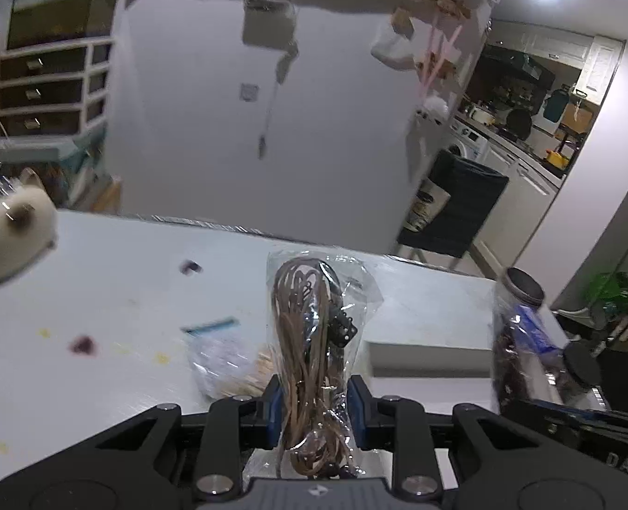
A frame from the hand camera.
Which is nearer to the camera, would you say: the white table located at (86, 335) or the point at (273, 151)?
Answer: white table located at (86, 335)
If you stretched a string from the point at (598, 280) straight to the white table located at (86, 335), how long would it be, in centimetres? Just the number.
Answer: 216.0
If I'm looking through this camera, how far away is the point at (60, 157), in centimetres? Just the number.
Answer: 73.3
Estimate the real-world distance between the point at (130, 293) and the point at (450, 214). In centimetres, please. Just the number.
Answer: 129.3
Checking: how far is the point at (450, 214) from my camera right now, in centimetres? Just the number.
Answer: 139.1
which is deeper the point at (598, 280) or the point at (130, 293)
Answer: point at (598, 280)
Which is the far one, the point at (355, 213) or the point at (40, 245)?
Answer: point at (355, 213)
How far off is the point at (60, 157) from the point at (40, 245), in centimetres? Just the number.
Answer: 49.2
